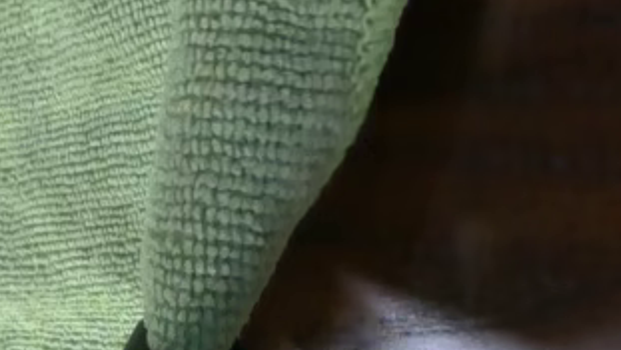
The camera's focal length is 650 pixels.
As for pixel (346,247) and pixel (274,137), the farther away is pixel (346,247).
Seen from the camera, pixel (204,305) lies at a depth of 3.2 inches.
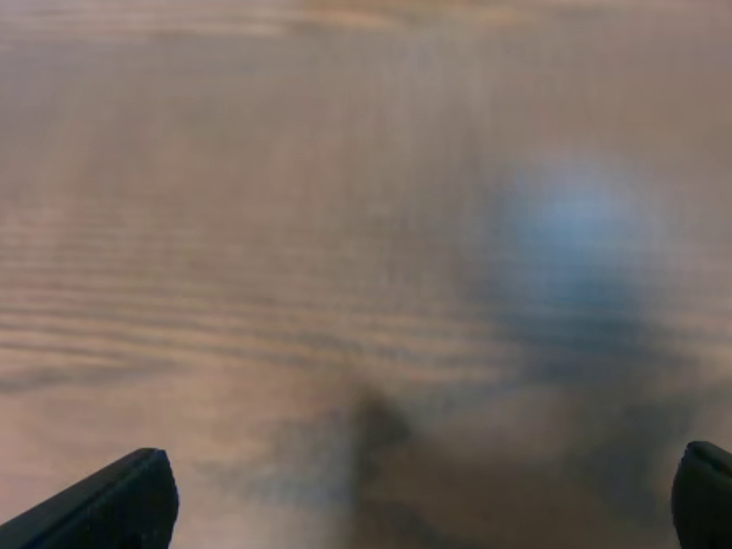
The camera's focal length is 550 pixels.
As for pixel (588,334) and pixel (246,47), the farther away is pixel (246,47).
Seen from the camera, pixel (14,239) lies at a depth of 9.9 inches.
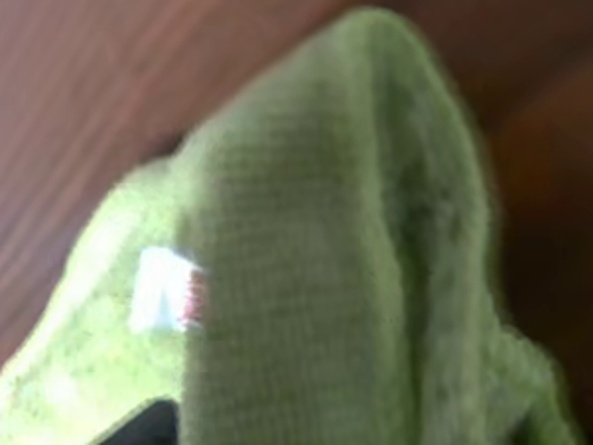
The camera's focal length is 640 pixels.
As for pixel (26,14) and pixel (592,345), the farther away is pixel (26,14).
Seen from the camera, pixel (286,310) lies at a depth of 3.2 inches.
